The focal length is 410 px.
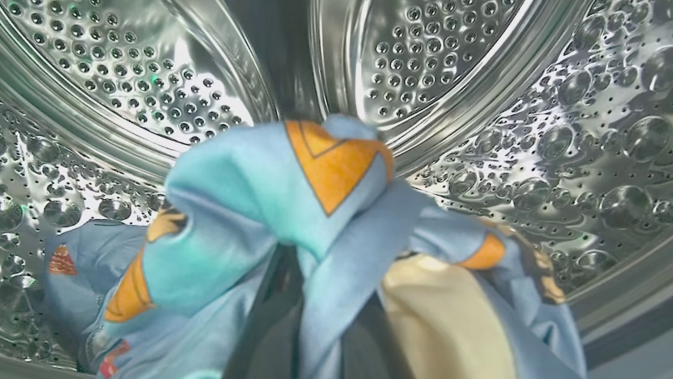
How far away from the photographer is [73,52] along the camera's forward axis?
0.347 metres

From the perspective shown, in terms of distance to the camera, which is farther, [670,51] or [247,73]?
[247,73]

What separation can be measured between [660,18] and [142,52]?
1.257 ft

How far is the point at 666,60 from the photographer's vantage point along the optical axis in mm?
242

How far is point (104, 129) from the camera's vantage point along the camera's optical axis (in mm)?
389

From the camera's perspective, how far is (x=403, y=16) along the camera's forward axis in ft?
1.116

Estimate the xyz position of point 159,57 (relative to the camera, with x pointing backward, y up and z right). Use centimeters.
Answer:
(-35.8, 12.0, -16.1)

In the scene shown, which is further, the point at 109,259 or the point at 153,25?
the point at 153,25

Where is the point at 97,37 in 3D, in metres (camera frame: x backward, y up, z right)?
(-0.342, 0.134, -0.210)

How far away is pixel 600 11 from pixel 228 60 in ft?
0.934

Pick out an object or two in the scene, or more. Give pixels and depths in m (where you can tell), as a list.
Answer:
- drum [91, 38]: 0.341 m
- clothes [274, 205]

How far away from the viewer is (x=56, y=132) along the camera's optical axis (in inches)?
13.89

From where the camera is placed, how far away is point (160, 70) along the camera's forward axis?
1.200ft

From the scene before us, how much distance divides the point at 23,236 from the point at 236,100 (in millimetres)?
209

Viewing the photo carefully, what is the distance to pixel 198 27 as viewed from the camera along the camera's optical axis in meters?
0.333

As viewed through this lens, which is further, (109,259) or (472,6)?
(472,6)

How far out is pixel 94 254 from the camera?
0.825 ft

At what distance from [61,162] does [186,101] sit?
0.123 metres
